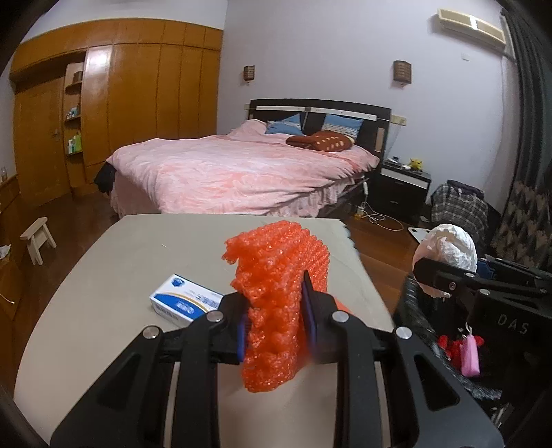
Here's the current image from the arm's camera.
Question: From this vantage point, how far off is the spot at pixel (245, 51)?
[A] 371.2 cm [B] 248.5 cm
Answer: B

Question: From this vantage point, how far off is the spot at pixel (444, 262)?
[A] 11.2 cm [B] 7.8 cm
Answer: A

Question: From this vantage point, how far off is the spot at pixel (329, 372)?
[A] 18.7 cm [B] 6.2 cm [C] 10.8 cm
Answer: A

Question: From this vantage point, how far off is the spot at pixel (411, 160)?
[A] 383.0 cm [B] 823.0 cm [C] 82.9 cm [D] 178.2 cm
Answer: D

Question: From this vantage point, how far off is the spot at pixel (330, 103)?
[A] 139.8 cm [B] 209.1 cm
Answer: B

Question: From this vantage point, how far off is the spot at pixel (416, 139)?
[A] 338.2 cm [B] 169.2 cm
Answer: B

